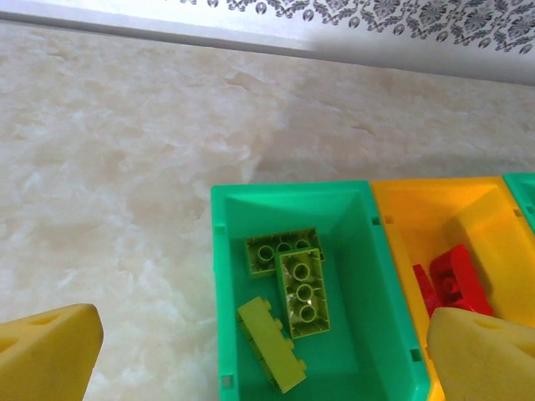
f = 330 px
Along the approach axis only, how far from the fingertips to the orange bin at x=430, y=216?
Estimated 200 mm.
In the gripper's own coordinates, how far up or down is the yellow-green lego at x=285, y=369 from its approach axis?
You'd move 128 mm down.
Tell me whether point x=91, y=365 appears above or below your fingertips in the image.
In the image, point x=91, y=365 is below the fingertips.
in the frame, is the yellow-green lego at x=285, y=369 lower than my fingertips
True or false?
True.
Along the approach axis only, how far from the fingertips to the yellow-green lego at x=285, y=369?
Estimated 82 mm.
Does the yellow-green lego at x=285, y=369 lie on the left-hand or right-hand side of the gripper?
It's right for the yellow-green lego at x=285, y=369.
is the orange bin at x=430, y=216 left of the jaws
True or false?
False
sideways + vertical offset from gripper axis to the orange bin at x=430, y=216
Move the gripper 154 mm right and 73 mm down.
